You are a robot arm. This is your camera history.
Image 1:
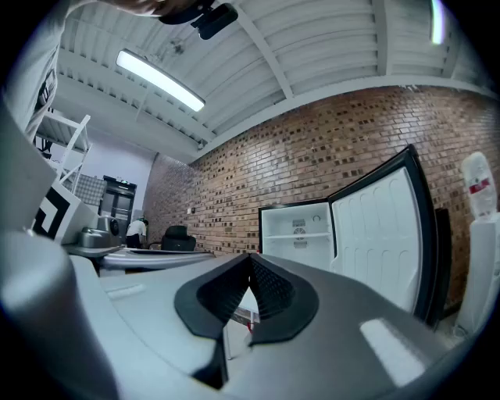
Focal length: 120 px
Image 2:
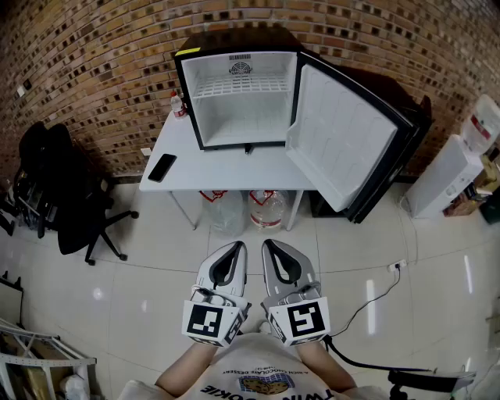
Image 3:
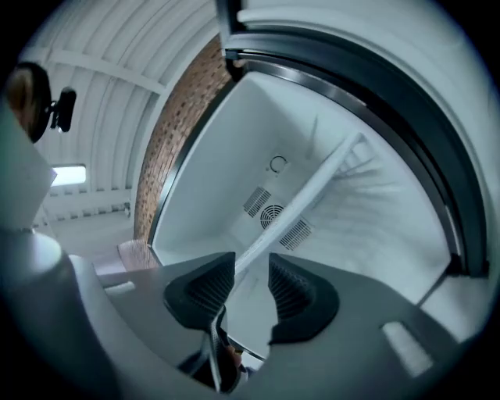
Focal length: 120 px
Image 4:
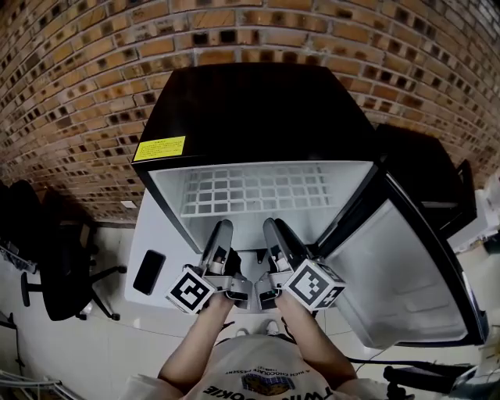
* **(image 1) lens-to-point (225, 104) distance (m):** 1.56
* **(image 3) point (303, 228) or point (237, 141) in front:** point (237, 141)
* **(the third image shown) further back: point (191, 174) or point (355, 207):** point (355, 207)
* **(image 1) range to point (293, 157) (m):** 1.08
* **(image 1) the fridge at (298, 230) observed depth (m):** 0.74
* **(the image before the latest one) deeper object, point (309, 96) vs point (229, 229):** point (229, 229)
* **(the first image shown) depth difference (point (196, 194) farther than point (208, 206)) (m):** 0.26
